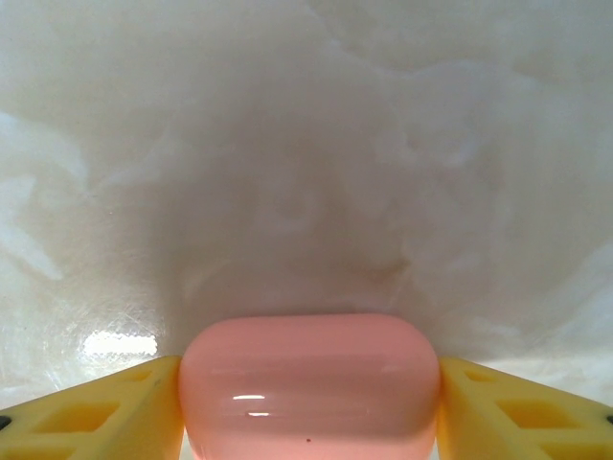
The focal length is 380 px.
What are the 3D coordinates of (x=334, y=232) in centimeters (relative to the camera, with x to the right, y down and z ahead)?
(0.7, 0.0, 8.9)

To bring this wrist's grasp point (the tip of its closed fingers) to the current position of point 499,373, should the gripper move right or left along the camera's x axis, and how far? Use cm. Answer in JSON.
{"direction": "right", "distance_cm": 4.0}

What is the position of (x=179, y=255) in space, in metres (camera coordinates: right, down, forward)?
(-0.031, 0.005, 0.091)

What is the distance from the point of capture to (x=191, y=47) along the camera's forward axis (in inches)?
3.04

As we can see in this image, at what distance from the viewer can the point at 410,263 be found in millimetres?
91

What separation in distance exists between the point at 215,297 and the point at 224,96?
0.157 feet

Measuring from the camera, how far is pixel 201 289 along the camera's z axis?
0.308 ft

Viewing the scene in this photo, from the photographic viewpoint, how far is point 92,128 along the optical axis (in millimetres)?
82

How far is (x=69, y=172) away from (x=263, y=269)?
0.163 feet

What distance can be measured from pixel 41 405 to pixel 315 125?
0.075 metres

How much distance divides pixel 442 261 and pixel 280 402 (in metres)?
0.050

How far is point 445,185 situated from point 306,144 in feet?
0.108

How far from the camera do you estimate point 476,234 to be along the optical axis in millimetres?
89

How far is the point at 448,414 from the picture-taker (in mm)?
80

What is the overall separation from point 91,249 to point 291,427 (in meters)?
0.063

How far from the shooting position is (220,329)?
0.287ft

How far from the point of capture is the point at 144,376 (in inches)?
3.17

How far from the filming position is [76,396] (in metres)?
0.071

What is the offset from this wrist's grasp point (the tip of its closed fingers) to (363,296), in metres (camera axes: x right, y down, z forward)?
(0.014, -0.020, 0.001)

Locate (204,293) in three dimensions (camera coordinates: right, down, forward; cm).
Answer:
(-2.6, 1.5, 9.4)

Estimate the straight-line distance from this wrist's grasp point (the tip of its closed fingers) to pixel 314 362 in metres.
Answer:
0.016
